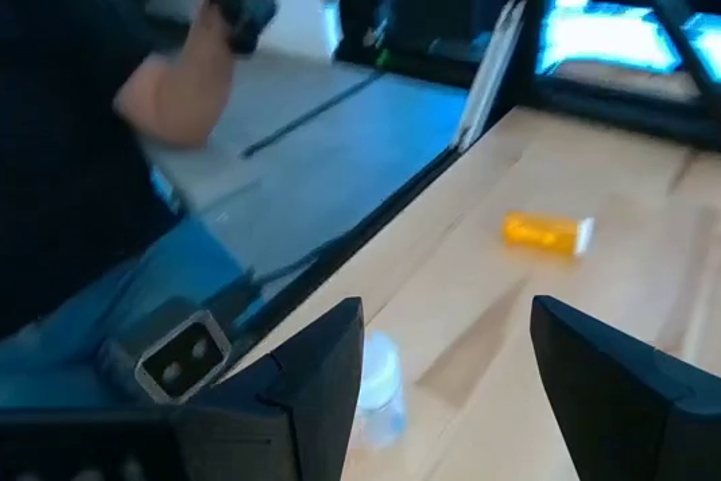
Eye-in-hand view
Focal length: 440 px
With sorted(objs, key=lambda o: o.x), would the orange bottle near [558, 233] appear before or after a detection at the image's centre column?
After.
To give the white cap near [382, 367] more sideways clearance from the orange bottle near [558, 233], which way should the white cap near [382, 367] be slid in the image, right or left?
Left.
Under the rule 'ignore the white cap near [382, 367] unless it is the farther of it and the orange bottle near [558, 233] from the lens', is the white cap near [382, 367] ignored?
Yes.
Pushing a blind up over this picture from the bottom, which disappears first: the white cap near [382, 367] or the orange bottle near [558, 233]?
The white cap.
